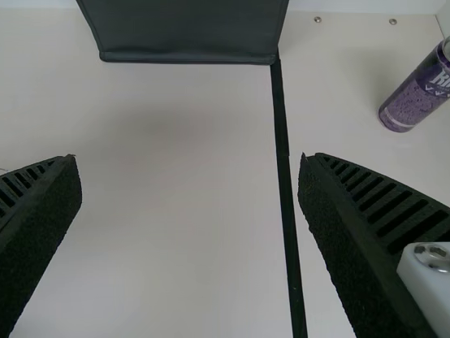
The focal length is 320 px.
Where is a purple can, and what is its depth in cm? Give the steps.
Location: (443, 74)
Endpoints: (416, 69), (446, 100)
Span in the image = √((446 − 416)² + (100 − 69)²) = 43 px
Actual span ≈ 5.3 cm
Depth = focal length × actual span / span in the image = 320 × 5.3 / 43 = 39.4 cm
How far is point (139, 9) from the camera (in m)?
0.445
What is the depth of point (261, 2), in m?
0.436
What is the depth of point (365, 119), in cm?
50.2
